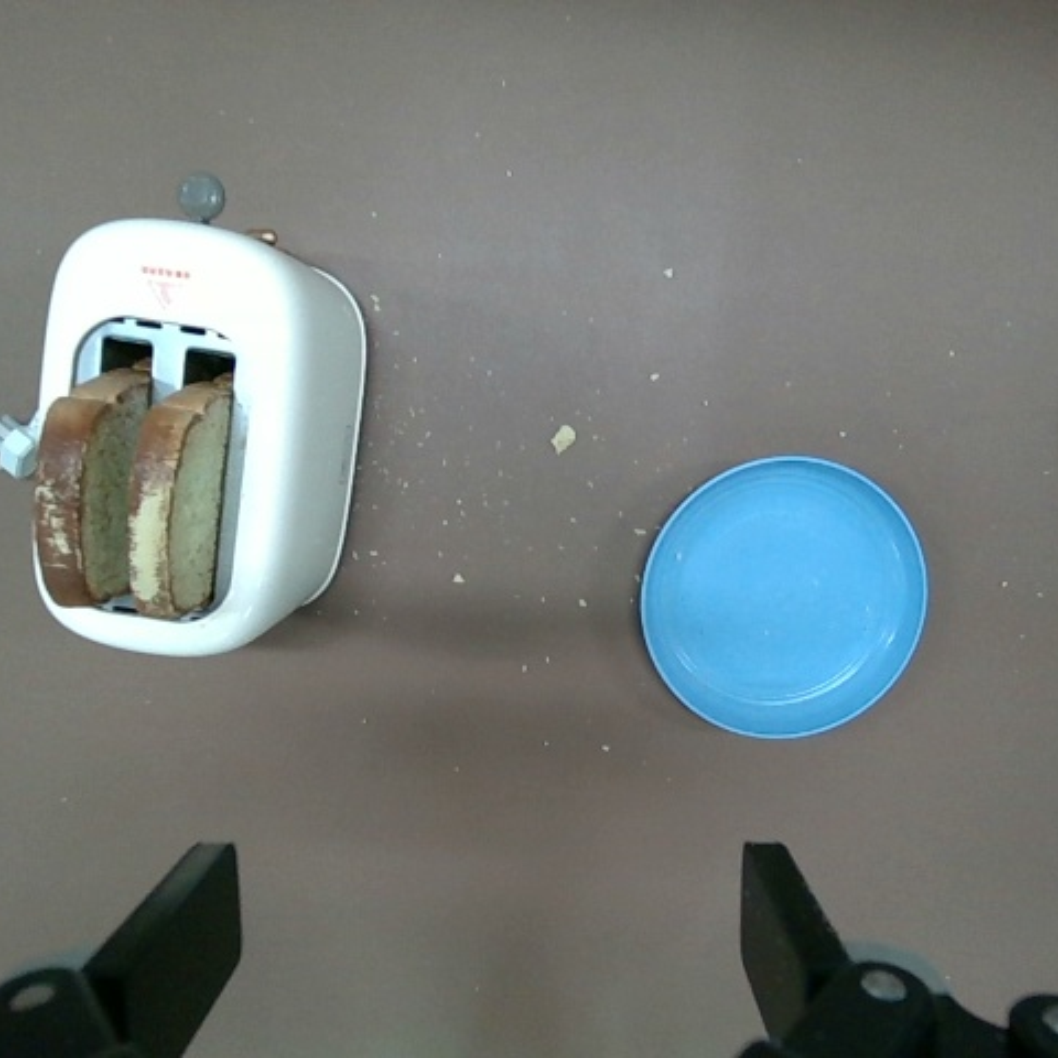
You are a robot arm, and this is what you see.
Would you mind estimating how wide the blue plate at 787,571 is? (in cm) 19.8 centimetres.
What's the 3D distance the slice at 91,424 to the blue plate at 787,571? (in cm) 44.1 centimetres.
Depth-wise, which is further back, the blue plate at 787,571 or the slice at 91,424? The blue plate.
